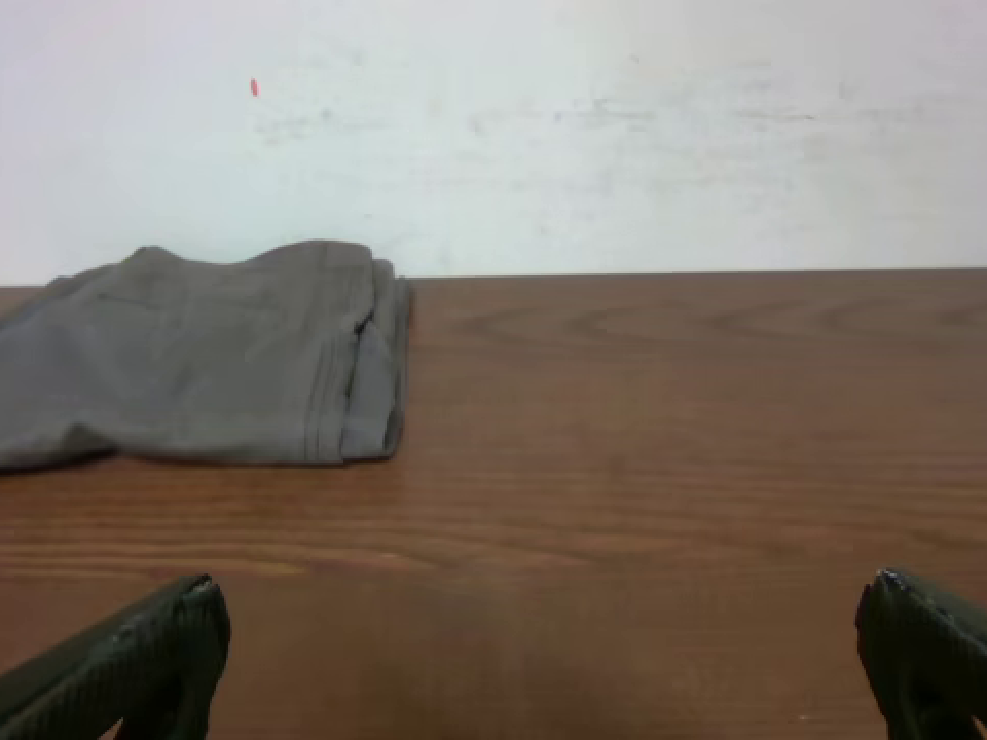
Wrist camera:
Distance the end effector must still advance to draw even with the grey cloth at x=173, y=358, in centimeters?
31.0 cm
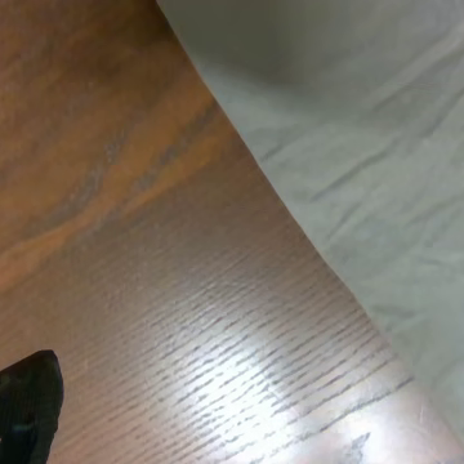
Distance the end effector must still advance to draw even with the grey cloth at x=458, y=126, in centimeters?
12.3 cm
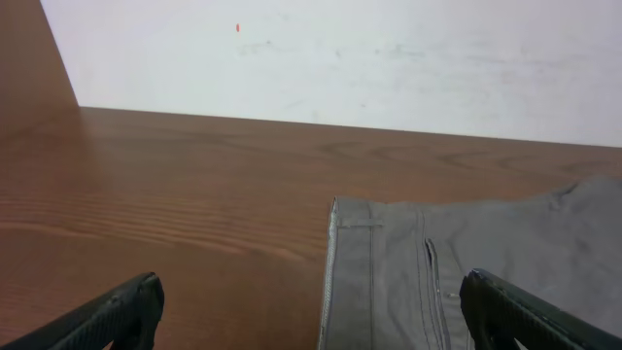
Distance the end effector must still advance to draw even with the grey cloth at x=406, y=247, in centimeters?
20.4 cm
